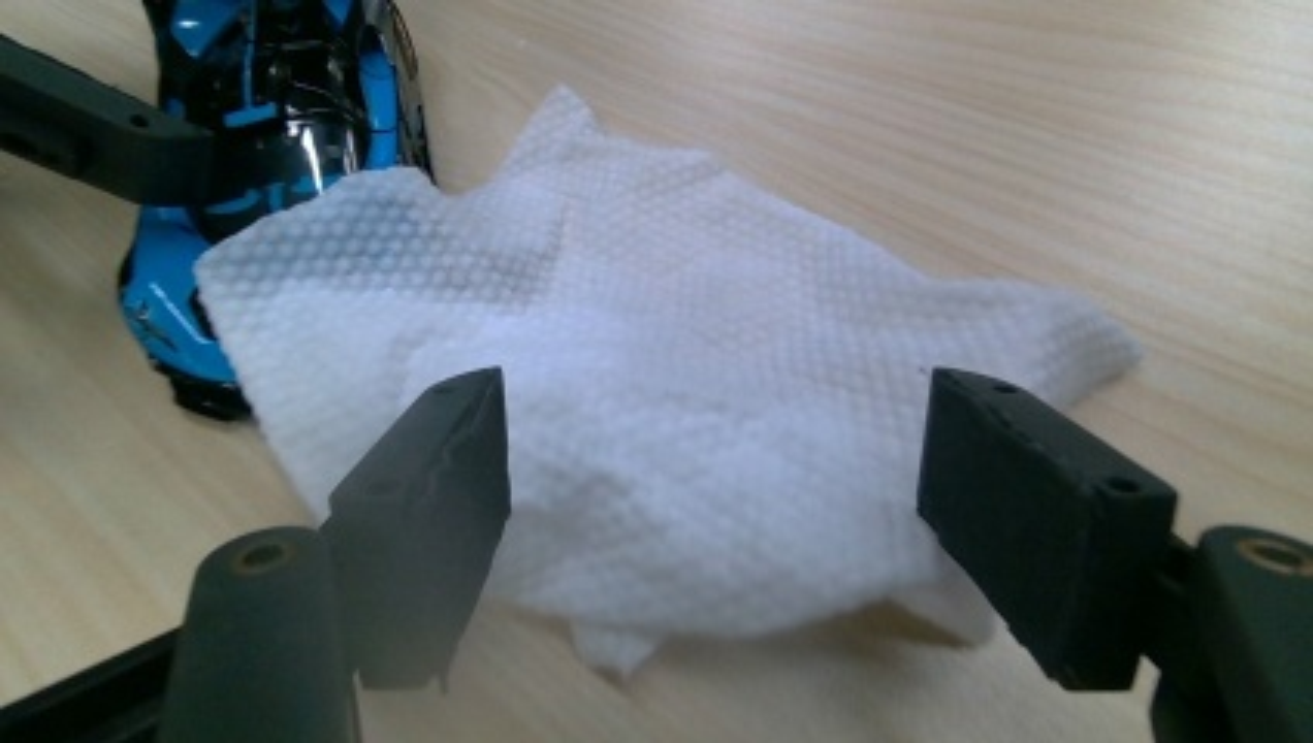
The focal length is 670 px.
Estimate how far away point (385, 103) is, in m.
0.17
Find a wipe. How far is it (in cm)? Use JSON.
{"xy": [713, 338], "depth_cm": 13.5}
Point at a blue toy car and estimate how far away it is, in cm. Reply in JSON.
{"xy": [289, 72], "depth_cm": 16.0}
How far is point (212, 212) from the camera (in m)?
0.15
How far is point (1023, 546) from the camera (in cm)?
7.4
